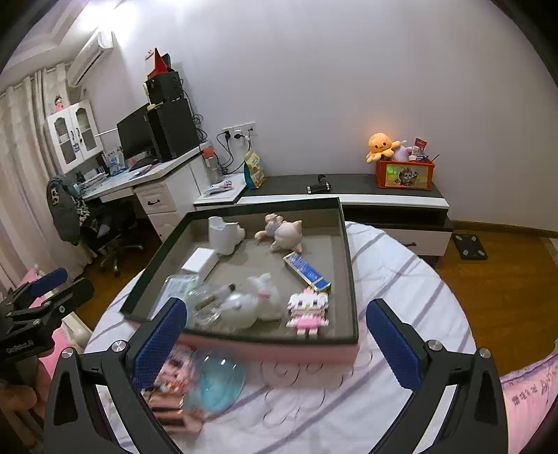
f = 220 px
distance from camera to the surface at (369, 343): 0.191 m
distance from camera to the surface at (144, 124): 1.213 m
distance from camera to the surface at (309, 374): 0.181 m
